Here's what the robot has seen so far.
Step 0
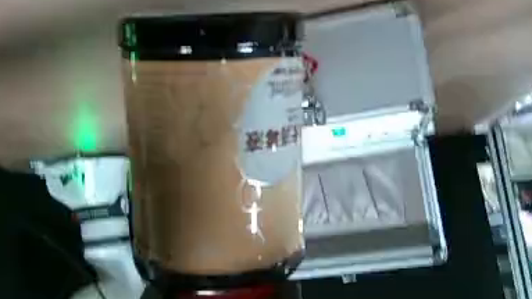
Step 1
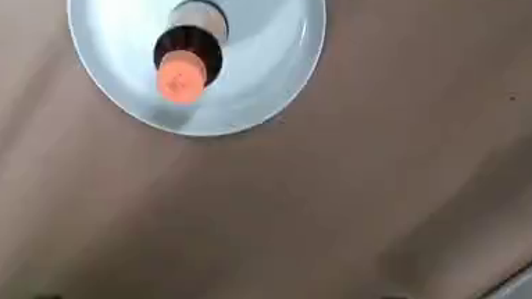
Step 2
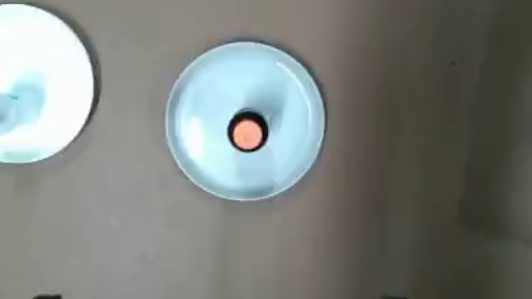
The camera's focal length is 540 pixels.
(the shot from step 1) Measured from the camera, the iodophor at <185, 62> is 31.3 cm away.
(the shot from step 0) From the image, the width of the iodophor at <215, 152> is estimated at 3.9 cm.
